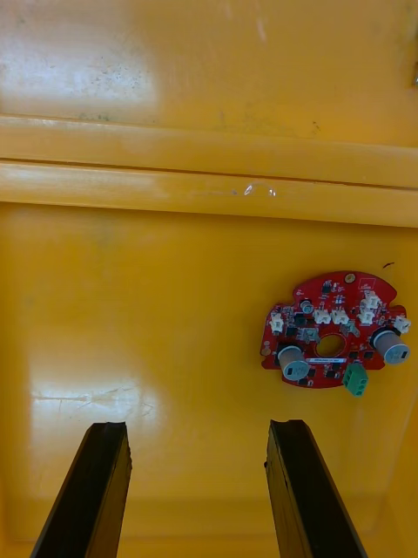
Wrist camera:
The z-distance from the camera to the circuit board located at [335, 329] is 8 inches.
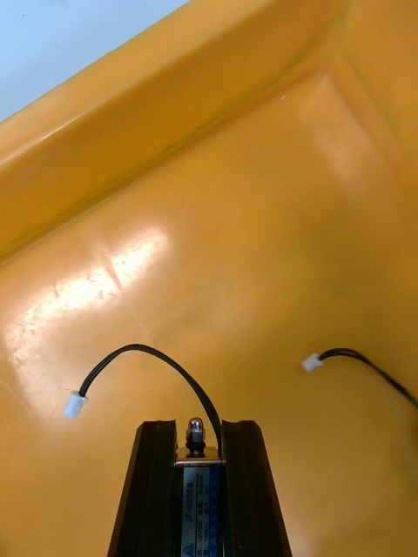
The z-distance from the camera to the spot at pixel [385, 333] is 7 inches.
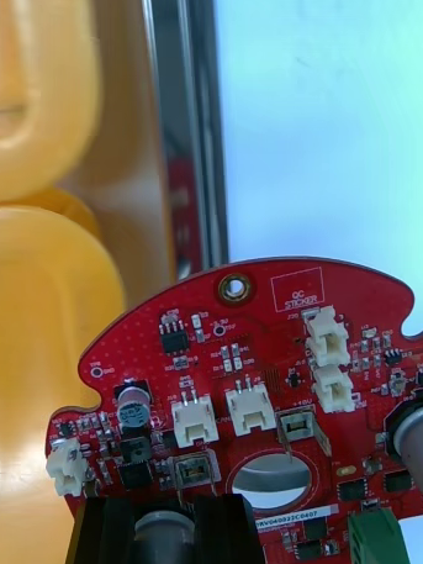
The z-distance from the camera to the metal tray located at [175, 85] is 7 inches.
